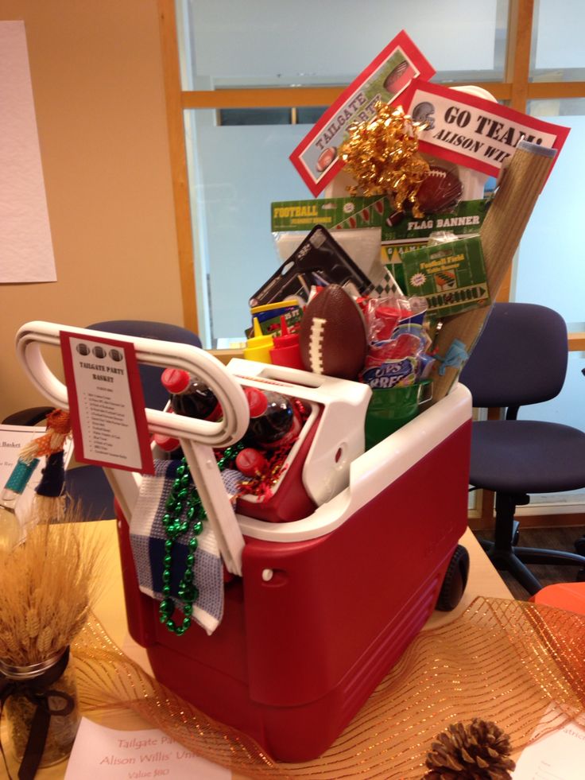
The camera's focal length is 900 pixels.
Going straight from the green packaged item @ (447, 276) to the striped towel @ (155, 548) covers 61.4 cm.
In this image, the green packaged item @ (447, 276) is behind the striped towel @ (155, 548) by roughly 22.0 cm.
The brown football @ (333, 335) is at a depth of 127.5 cm.
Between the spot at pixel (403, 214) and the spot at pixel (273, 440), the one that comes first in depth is the spot at pixel (273, 440).
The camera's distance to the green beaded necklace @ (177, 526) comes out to 116.6 cm.
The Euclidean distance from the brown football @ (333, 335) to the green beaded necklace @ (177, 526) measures 34.6 cm.
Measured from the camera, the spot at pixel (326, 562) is 113.5 cm away.
